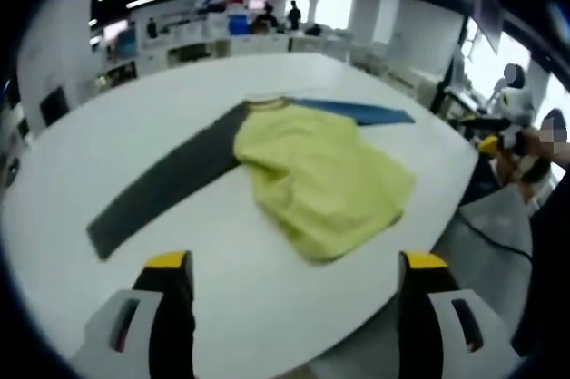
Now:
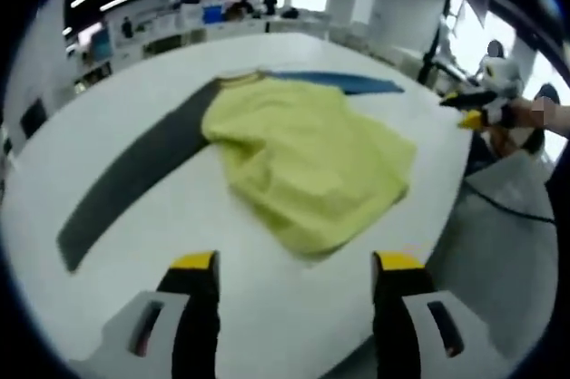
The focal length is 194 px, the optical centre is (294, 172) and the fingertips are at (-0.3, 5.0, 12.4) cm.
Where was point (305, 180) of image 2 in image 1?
[317, 202]
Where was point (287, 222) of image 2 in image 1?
[302, 235]
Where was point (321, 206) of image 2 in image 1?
[328, 223]
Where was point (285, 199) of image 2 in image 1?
[301, 216]
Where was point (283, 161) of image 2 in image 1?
[302, 185]
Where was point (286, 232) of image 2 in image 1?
[300, 243]
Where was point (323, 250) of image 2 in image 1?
[326, 258]
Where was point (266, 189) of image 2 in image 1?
[288, 207]
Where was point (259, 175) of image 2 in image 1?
[283, 197]
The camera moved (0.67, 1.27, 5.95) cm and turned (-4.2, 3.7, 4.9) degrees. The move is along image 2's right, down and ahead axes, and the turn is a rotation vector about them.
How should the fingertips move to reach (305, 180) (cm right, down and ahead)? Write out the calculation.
Same point in image 1: (317, 202)
Lens distortion: small
With the camera's turn undone = (317, 202) rotated by (4.2, -3.7, -4.9) degrees = (306, 186)
Parallax in y = 186 - 180 = 6 px, too small to triangulate
Estimated depth ≈ 22.3 cm
Right of the camera = (x - centre x) * depth / focal length = (305 - 294) * 22.3 / 194 = 1.3 cm
Down from the camera = (y - centre y) * depth / focal length = (180 - 172) * 22.3 / 194 = 0.9 cm
Offset = (right, down, depth) - fingertips = (1.3, 0.9, 22.3) - (-0.3, 5.0, 12.4) = (1.6, -4.1, 9.9) cm
Between the fingers? no
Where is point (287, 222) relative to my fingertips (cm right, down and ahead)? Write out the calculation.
Same point in image 1: (302, 235)
Lens distortion: small
With the camera's turn undone = (302, 235) rotated by (4.2, -3.7, -4.9) degrees = (294, 219)
Parallax in x = 294 - 287 = 7 px, too small to triangulate
Estimated depth ≈ 18.6 cm
Right of the camera = (x - centre x) * depth / focal length = (287 - 294) * 18.6 / 194 = -0.7 cm
Down from the camera = (y - centre y) * depth / focal length = (222 - 172) * 18.6 / 194 = 4.8 cm
Offset = (right, down, depth) - fingertips = (-0.7, 4.8, 18.6) - (-0.3, 5.0, 12.4) = (-0.4, -0.2, 6.2) cm
Between the fingers? no
